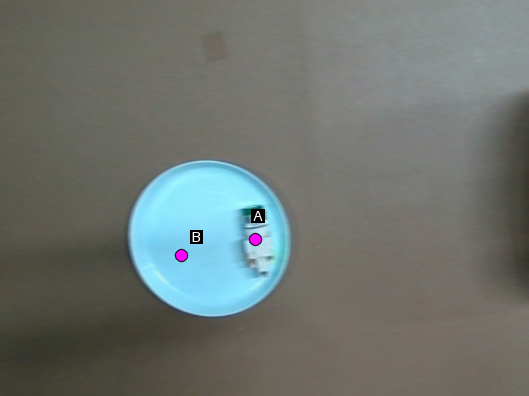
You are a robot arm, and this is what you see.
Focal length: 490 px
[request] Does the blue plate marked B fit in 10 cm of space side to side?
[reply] no
